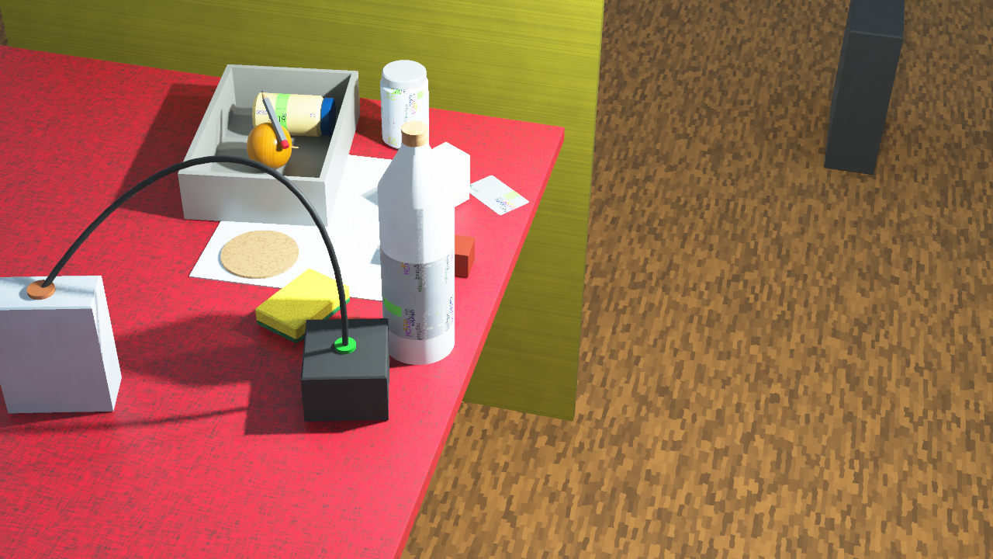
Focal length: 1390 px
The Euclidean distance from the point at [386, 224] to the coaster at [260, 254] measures 0.33 m.
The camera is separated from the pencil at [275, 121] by 1.98 m.
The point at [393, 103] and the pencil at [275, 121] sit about 0.17 m from each other.
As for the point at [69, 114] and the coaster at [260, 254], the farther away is the point at [69, 114].
